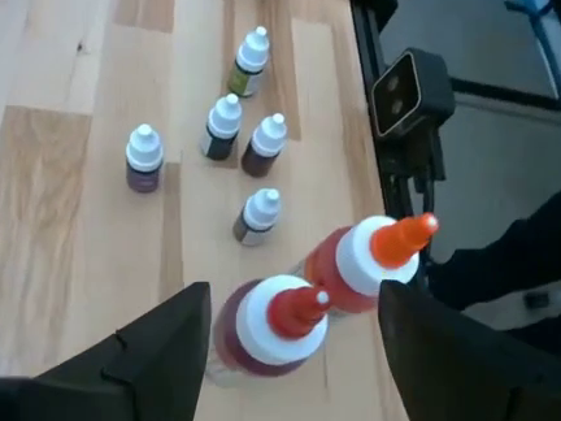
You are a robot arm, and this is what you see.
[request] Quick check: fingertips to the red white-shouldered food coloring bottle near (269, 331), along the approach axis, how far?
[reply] The red white-shouldered food coloring bottle near (269, 331): 1.3 cm.
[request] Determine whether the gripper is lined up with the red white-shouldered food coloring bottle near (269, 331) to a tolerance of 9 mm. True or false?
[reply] false
